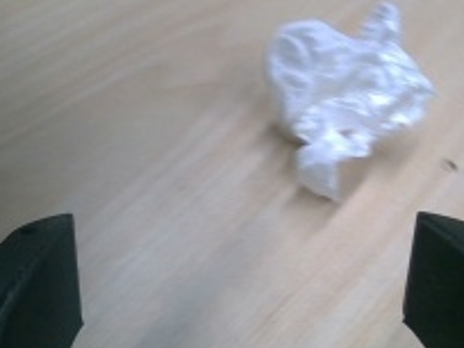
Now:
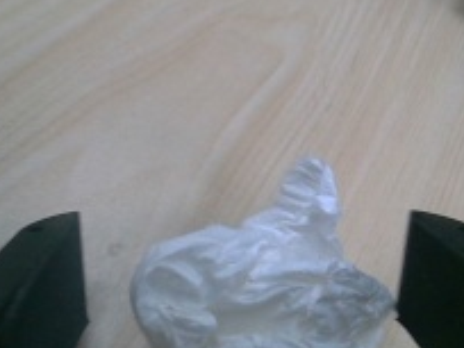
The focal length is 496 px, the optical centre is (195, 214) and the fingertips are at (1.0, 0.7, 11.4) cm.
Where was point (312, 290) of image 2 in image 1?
[375, 69]
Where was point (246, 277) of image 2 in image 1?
[333, 59]
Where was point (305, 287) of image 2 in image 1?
[371, 67]
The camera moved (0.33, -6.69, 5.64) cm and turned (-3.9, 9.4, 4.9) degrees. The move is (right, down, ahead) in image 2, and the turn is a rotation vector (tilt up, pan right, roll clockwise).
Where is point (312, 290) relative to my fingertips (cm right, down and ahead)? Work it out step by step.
In image 1: (375, 69)
Lens distortion: small
With the camera's turn undone = (375, 69) rotated by (3.9, -9.4, -4.9) degrees = (276, 27)
Shift in y = 27 - 290 = -263 px
Pixels from centre = 27 - 214 = -187 px
Depth = (focal length · move down - pixels from centre · move ahead) / shift = (496 · (-6.69) - (-187) · 5.64) / (-263) = (-3318.24 - (-1054.68)) / (-263) = -2263.56 / (-263) = 8.6 cm
Right of the camera = (x - centre x) · depth / focal length = (312 - 195) · 8.6 / 496 = 2.0 cm
Down from the camera = (y - centre y) · depth / focal length = (290 - 214) · 8.6 / 496 = 1.3 cm
Offset = (right, down, depth) - fingertips = (2.0, 1.3, 8.6) - (1.0, 0.7, 11.4) = (1.0, 0.6, -2.8) cm
Would closing now pinch that exact spot? maybe
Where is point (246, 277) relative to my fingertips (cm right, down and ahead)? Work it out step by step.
In image 1: (333, 59)
Lens distortion: small
With the camera's turn undone = (333, 59) rotated by (3.9, -9.4, -4.9) degrees = (236, 18)
Shift in y = 18 - 277 = -259 px
Pixels from centre = 18 - 214 = -196 px
Depth = (focal length · move down - pixels from centre · move ahead) / shift = (496 · (-6.69) - (-196) · 5.64) / (-259) = (-3318.24 - (-1105.44)) / (-259) = -2212.8 / (-259) = 8.5 cm
Right of the camera = (x - centre x) · depth / focal length = (246 - 195) · 8.5 / 496 = 0.9 cm
Down from the camera = (y - centre y) · depth / focal length = (277 - 214) · 8.5 / 496 = 1.1 cm
Offset = (right, down, depth) - fingertips = (0.9, 1.1, 8.5) - (1.0, 0.7, 11.4) = (-0.1, 0.4, -2.9) cm
Would closing now pinch that exact spot? maybe
